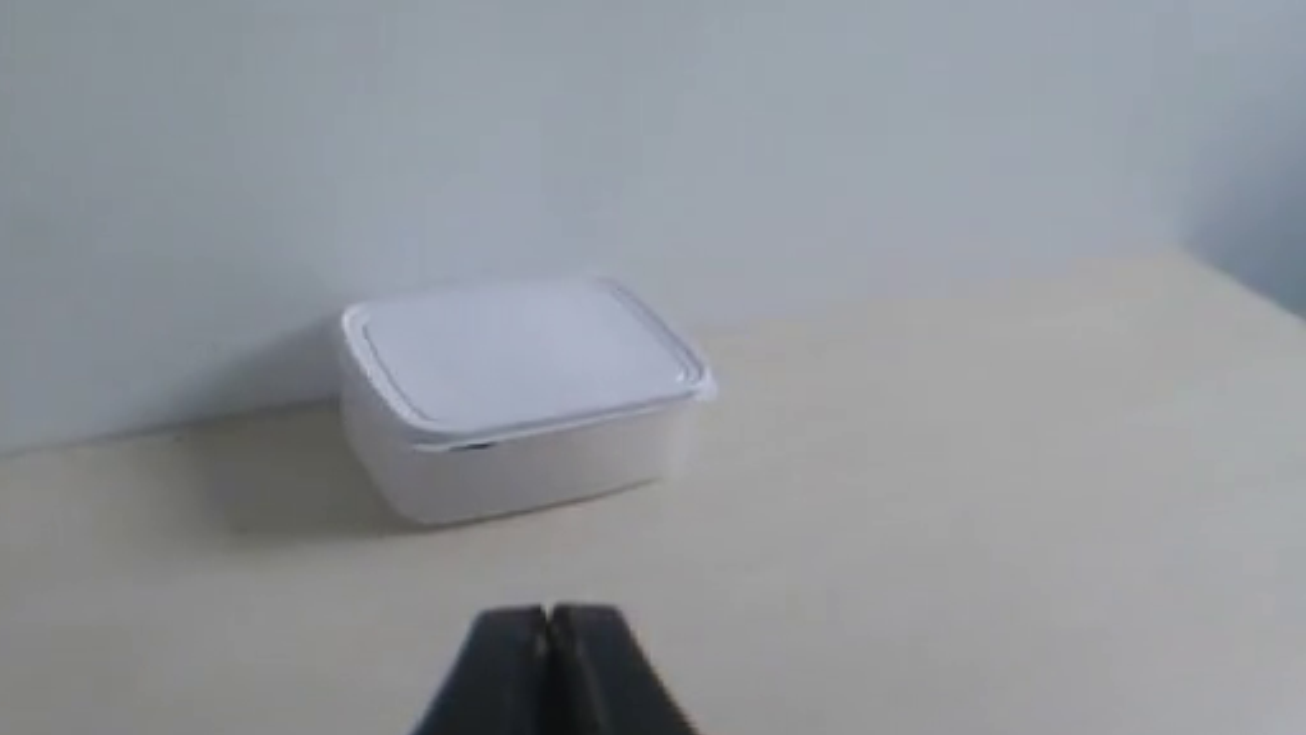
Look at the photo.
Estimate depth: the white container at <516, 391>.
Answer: About 63.7 cm
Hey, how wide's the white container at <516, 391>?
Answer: About 19.6 cm
